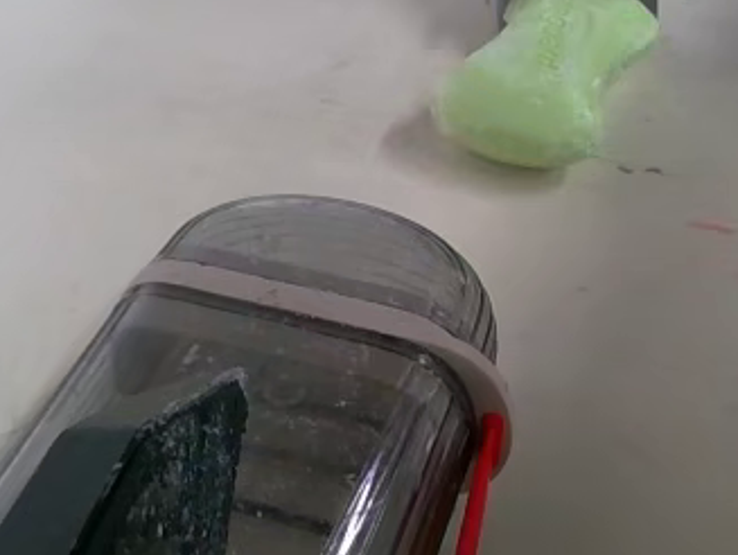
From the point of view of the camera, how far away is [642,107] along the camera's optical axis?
0.271 metres

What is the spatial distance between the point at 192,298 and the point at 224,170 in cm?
10.5

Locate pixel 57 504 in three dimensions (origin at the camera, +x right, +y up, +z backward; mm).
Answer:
(-23, -17, -69)

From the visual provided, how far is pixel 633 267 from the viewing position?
0.216 metres

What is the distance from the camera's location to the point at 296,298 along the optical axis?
0.157 meters

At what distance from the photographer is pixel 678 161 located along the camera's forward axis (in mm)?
249

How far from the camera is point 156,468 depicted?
78 millimetres

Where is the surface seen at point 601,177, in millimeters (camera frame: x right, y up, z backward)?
(65, 28, -245)

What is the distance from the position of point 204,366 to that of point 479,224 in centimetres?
10.4

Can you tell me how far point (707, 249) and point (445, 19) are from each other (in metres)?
0.141

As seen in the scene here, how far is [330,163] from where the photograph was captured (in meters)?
0.258

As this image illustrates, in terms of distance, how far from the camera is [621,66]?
27.5 cm

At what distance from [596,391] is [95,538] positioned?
140 mm

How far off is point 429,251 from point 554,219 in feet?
0.236

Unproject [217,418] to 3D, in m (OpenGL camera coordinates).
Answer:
(-0.016, -0.015, -0.095)

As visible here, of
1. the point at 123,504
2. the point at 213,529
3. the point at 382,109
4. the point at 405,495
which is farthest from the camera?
the point at 382,109

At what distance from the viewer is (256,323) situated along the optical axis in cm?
15.4

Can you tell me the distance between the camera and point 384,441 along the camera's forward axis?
136mm

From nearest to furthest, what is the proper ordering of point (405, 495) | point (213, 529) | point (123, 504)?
point (123, 504) < point (213, 529) < point (405, 495)

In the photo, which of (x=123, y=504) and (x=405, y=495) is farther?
(x=405, y=495)

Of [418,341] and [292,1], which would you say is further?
[292,1]

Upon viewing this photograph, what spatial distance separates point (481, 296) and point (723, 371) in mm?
65
